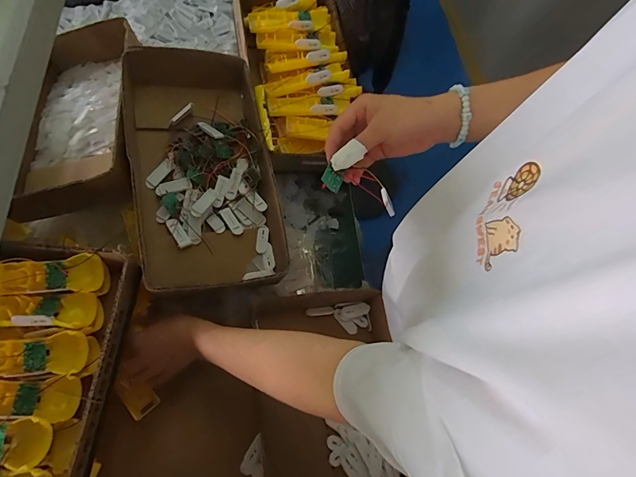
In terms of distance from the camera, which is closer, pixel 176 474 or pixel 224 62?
pixel 176 474

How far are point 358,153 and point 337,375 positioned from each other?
0.758ft

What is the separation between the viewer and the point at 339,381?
29.4 cm

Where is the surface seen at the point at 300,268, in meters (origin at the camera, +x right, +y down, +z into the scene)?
(-0.035, 0.054, 0.652)

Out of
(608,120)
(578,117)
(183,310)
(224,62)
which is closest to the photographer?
(608,120)

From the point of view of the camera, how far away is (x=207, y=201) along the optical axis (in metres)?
0.58

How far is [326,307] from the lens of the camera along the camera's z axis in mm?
621

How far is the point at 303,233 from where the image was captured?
0.69m

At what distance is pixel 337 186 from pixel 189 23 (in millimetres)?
741

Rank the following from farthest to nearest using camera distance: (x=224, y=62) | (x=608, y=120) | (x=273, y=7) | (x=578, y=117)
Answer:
1. (x=273, y=7)
2. (x=224, y=62)
3. (x=578, y=117)
4. (x=608, y=120)

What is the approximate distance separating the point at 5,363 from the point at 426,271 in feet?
1.63

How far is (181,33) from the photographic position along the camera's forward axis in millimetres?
854

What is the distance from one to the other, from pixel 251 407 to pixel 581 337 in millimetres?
585

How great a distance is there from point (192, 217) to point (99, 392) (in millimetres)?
277

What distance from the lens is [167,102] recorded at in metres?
0.63

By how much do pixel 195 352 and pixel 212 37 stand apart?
2.491ft

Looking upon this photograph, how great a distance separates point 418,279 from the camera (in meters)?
0.36

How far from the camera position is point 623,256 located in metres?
0.13

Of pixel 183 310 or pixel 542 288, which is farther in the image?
pixel 183 310

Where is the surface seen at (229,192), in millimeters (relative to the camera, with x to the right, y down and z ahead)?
(-157, -81, 616)

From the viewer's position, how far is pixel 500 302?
175 millimetres

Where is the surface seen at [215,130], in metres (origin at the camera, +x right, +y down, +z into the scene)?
(-0.187, -0.195, 0.635)

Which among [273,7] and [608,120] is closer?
[608,120]
